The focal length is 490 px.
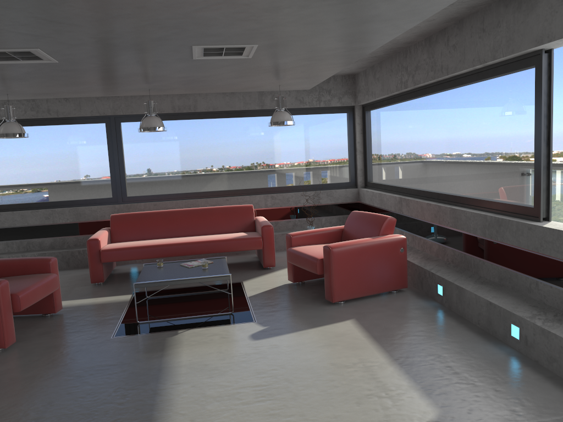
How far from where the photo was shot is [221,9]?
3.13m

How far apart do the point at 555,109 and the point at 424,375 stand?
17379 millimetres

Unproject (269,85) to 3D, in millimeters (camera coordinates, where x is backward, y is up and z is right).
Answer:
(-6903, 1771, -167)

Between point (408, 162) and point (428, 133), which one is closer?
point (428, 133)

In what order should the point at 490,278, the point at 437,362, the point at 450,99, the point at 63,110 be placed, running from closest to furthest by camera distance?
the point at 437,362, the point at 490,278, the point at 450,99, the point at 63,110

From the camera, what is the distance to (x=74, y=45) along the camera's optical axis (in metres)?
3.89

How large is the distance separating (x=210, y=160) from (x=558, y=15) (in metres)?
5.90

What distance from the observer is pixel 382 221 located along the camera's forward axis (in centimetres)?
577

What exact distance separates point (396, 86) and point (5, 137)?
527 cm

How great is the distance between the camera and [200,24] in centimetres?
348

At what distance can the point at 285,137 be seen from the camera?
28.7ft

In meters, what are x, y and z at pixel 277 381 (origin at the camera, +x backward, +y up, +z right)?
(-3.66, -1.28, -0.03)

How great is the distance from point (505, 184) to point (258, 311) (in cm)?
287

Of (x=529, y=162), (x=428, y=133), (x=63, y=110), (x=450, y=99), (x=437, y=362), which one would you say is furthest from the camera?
(x=63, y=110)

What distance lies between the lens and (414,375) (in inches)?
143

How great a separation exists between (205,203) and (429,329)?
16.2 feet

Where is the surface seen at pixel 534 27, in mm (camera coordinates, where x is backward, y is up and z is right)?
(-4058, 1526, 2107)

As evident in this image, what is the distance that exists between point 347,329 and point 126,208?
5038mm

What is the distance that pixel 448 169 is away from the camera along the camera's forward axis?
6016 millimetres

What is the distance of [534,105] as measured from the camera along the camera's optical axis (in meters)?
4.41

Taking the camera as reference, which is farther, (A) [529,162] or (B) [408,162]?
(B) [408,162]

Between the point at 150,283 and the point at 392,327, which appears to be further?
the point at 150,283

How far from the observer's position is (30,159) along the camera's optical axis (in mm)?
8077
